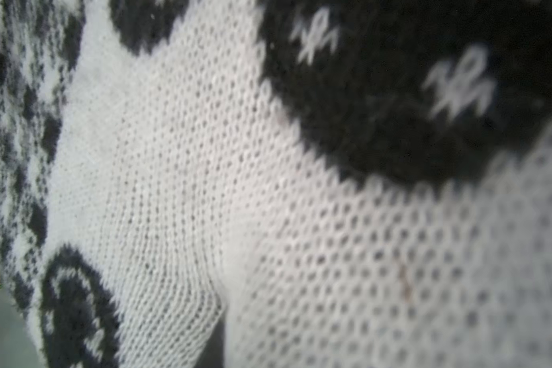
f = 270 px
### From the gripper's perspective, how far above or below its aim is the scarf located at (198, 168)?
A. 5.0 cm down B. 5.0 cm up
B

### i need the depth for the scarf located at (198, 168)
A. 11.9 cm B. 5.3 cm C. 8.0 cm
C

### Please report the left/right offset of the scarf located at (198, 168) from the gripper.
A. 2.6 cm left B. 2.6 cm right
A

